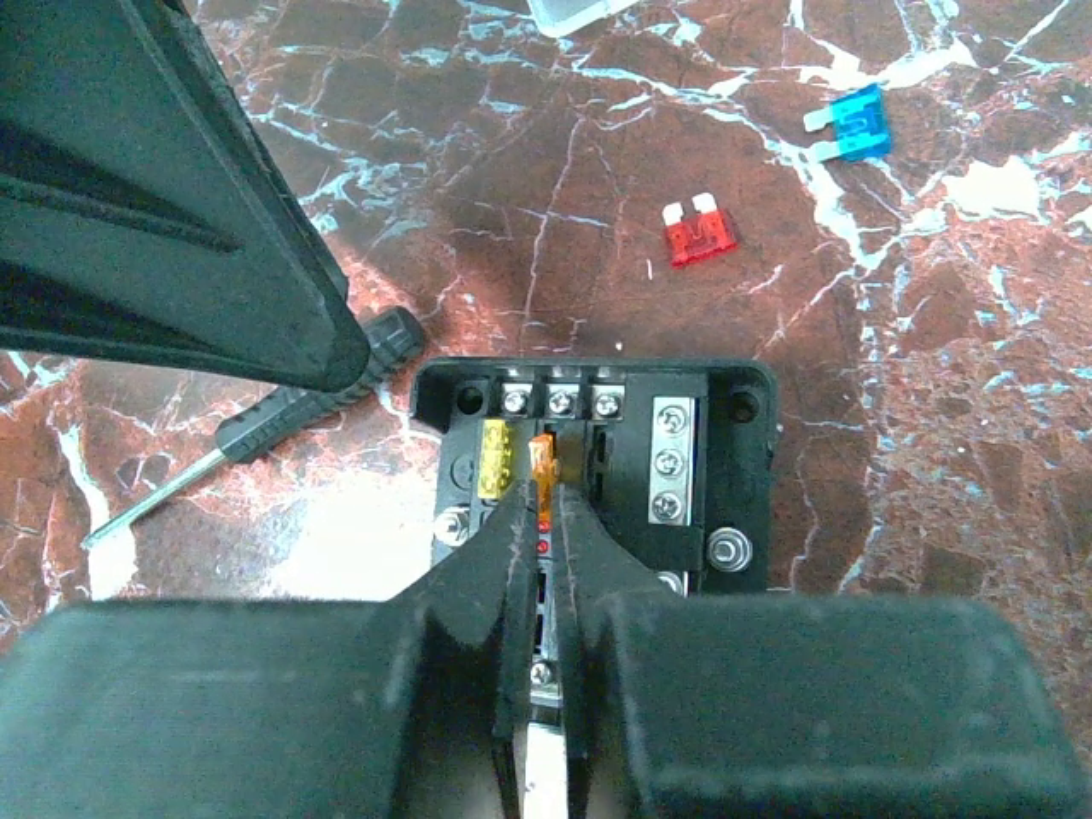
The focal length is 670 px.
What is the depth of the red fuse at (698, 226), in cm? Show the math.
True span ~ 1.6 cm
Edge pixels: (668, 237), (726, 218)
Span in the image = sqrt((726 - 668)**2 + (237 - 218)**2) = 61 px
Distance = focal length * true span / span in the image = 670 * 1.6 / 61 = 17.6 cm
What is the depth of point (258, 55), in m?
0.244
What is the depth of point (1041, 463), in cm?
15.6
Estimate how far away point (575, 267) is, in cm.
19.6
